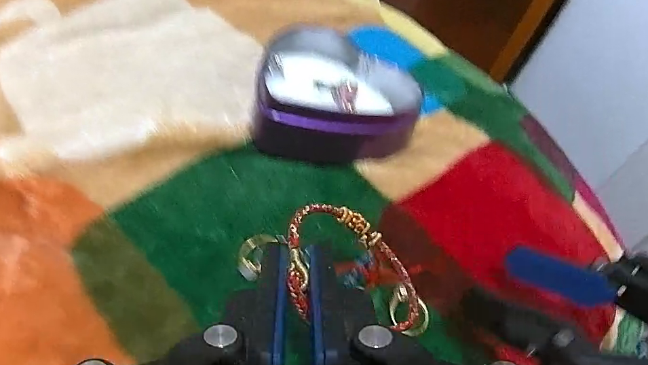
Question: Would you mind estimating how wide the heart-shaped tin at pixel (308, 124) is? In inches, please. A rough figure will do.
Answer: 4 in

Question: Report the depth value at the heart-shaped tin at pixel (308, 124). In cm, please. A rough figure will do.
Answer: 21 cm

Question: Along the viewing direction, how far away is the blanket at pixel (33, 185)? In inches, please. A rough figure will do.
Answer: 7 in

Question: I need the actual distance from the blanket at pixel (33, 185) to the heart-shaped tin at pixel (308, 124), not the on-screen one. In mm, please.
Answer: 144 mm

